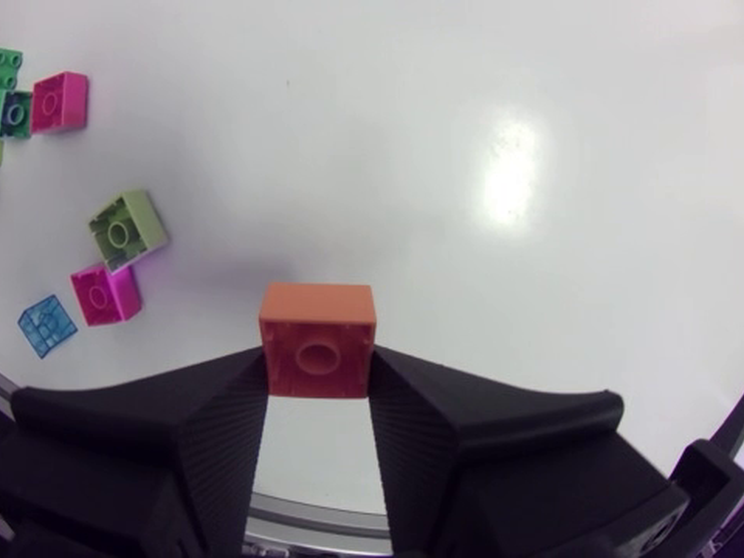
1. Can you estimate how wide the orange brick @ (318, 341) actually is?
0.031 m or so.
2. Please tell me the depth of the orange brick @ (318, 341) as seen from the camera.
The depth is 0.093 m.
